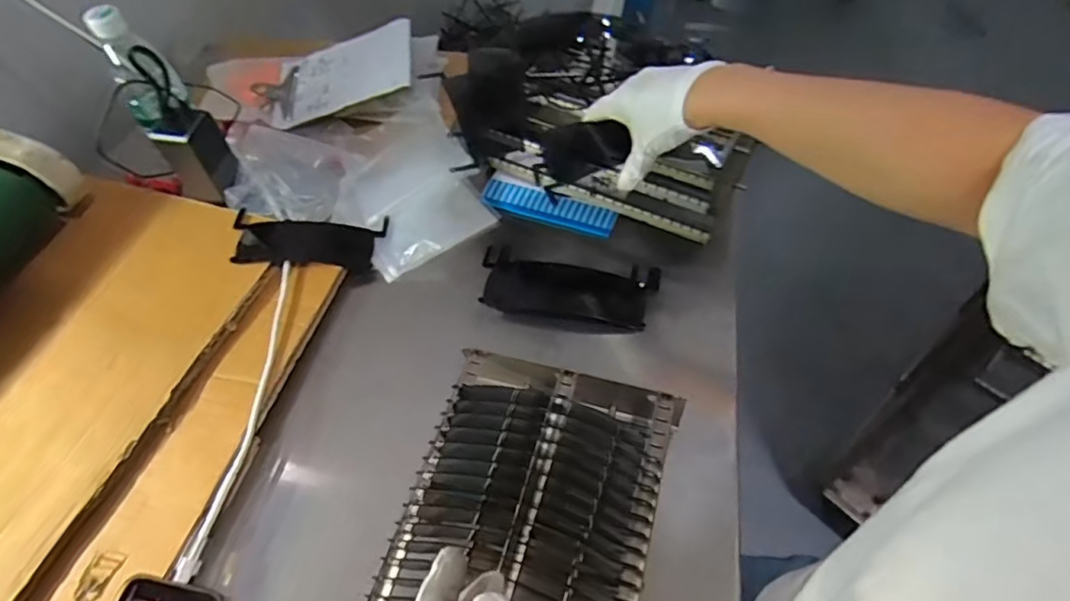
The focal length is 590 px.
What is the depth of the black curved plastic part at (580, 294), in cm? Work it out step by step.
Edges: (482, 264), (657, 290)
Real size ≈ 19.7 cm
Apparent size = √((657 - 482)² + (290 - 264)²) = 177 px
Depth = focal length × real size / apparent size = 590 × 19.7 / 177 = 65.7 cm
